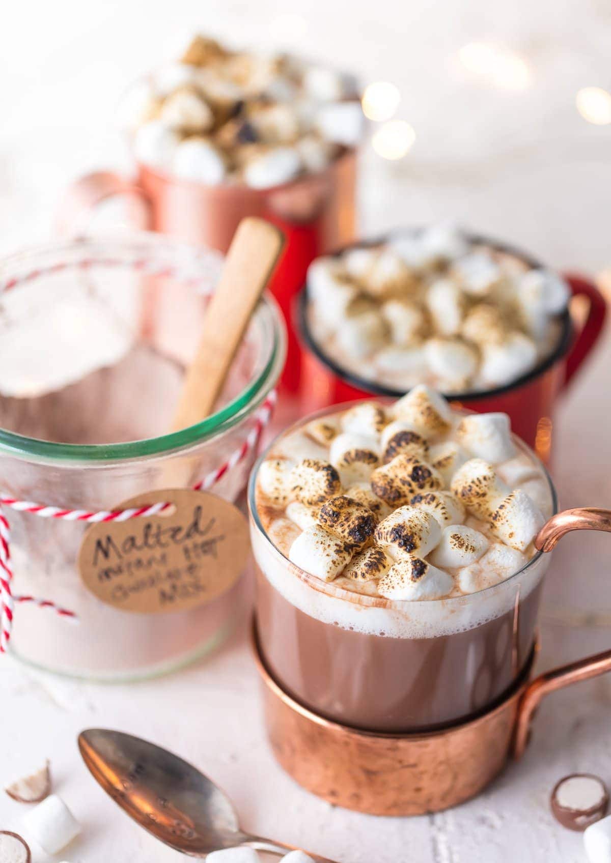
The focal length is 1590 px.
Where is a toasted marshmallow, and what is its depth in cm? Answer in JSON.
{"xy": [415, 581], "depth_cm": 39.5}
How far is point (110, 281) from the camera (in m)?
0.53
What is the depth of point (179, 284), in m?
0.51
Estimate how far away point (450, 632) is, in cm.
40.6
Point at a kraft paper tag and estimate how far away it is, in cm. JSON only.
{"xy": [166, 554], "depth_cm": 45.6}
